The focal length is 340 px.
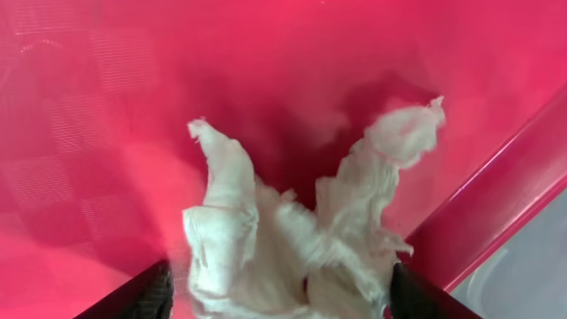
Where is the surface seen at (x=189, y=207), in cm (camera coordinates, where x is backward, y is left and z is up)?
(-8.6, 2.4, -1.2)

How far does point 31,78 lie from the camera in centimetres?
6.4

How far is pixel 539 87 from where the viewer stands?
100 millimetres

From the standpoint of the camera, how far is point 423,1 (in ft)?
0.26

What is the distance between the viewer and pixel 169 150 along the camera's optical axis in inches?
3.06

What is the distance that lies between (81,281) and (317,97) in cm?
7.7

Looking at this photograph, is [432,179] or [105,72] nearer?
[105,72]

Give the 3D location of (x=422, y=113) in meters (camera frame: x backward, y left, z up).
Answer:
(-0.087, -0.036, 0.012)

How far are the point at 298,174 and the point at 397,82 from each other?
0.114 ft

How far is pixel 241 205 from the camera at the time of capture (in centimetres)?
7.7

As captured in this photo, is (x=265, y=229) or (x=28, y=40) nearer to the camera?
(x=28, y=40)

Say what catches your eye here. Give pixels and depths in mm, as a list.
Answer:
- crumpled white napkin (293, 255): 84 mm

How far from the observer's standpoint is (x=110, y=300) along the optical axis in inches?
2.70

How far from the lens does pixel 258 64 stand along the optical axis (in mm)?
75

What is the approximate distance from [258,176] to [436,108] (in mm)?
51

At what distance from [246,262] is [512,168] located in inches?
3.41

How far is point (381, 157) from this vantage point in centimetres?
8.6
